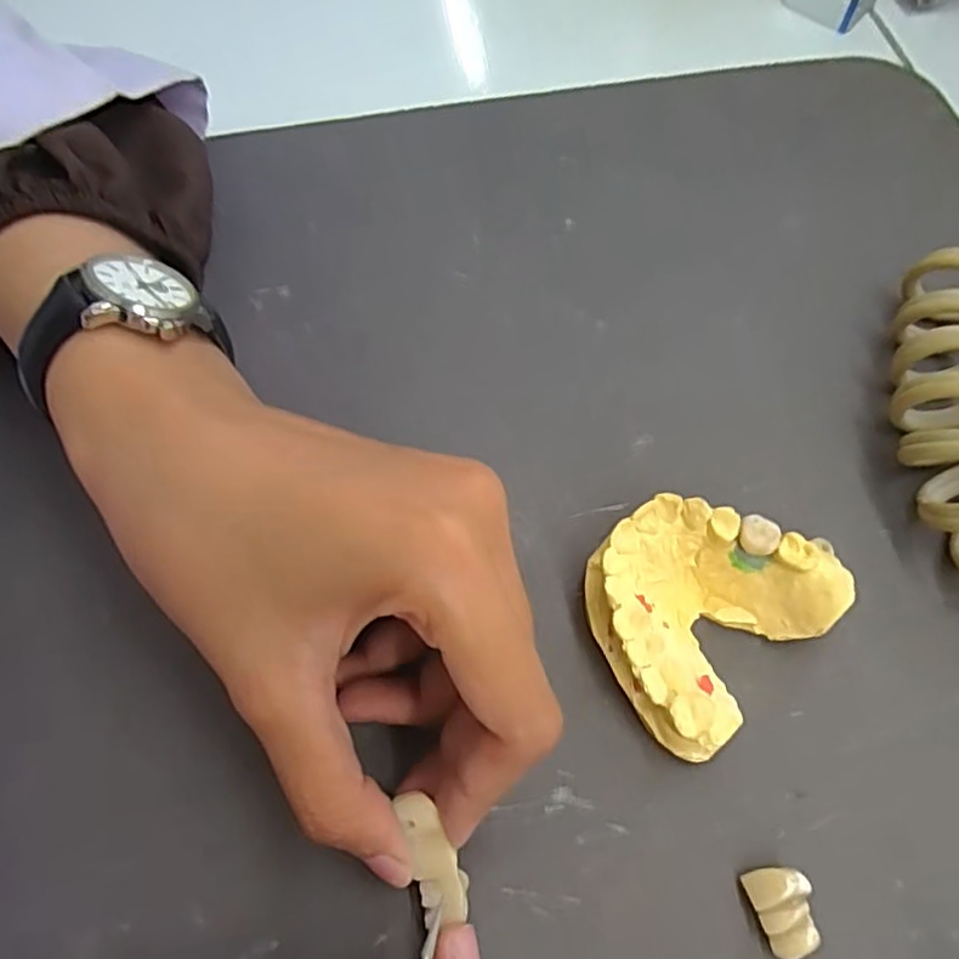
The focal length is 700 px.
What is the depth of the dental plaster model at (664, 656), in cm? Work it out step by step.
Edges: (828, 542), (651, 735)
Real size ≈ 7.4 cm
Size in pixels = √((828 - 651)² + (735 - 542)²) = 262 px
Depth = focal length · real size / size in pixels = 700 · 7.4 / 262 = 19.8 cm
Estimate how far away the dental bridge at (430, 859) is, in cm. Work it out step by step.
Edges: (406, 792), (459, 925)
Real size ≈ 3.4 cm
Size in pixels = √((459 - 406)² + (925 - 792)²) = 143 px
Depth = focal length · real size / size in pixels = 700 · 3.4 / 143 = 16.6 cm
